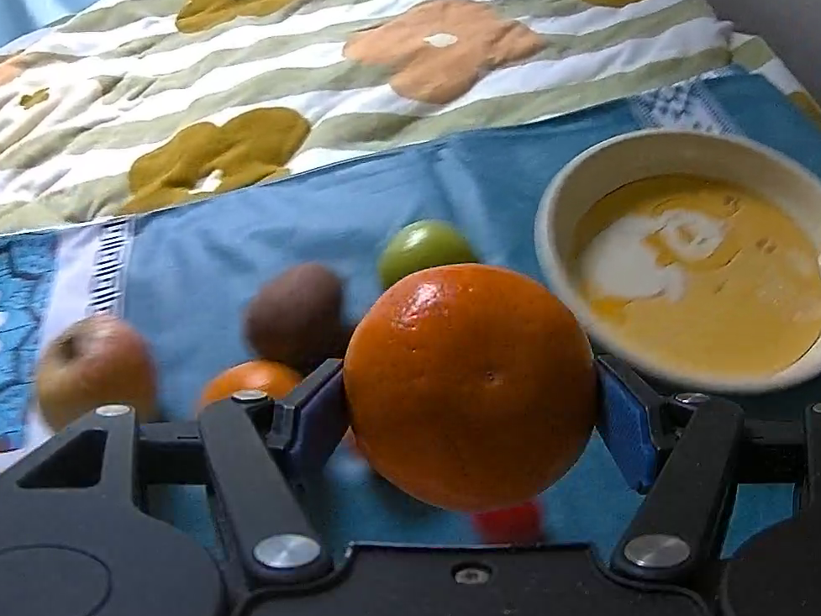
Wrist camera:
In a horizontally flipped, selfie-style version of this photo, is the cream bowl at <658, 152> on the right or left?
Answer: left
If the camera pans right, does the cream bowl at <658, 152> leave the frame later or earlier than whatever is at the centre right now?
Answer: later
